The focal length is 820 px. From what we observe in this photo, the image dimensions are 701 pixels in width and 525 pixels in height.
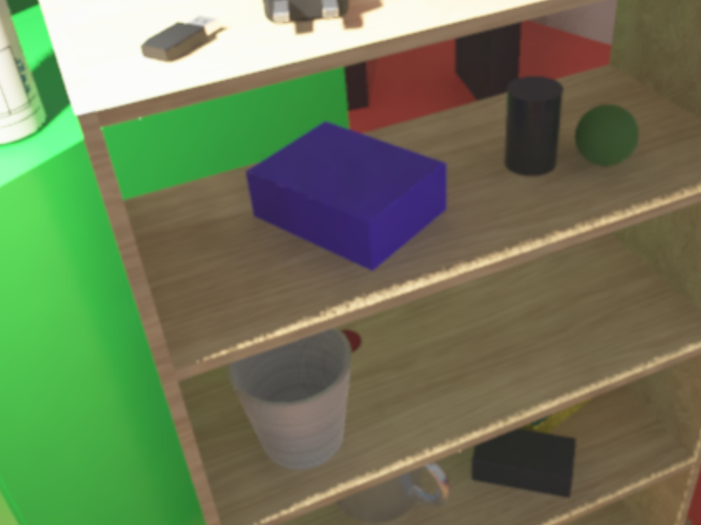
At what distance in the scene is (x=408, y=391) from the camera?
0.594 m

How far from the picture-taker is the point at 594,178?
525 mm

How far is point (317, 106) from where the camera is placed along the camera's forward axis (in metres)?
0.765

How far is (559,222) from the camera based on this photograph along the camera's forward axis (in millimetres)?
491

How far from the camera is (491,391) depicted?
23.15 inches

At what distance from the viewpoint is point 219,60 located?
13.96 inches

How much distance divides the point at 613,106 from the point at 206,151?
32.0cm

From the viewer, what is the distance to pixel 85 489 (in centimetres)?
67.6

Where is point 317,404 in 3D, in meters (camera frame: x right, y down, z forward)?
(-0.020, 0.087, 0.499)

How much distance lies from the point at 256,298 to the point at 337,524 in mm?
304

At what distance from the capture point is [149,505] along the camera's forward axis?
2.473 ft

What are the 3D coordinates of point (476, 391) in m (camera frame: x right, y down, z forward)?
(0.091, 0.093, 0.589)

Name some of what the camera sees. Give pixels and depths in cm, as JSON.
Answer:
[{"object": "USB stick", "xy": [178, 38], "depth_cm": 35.8}, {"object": "box", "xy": [526, 462], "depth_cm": 68.4}]
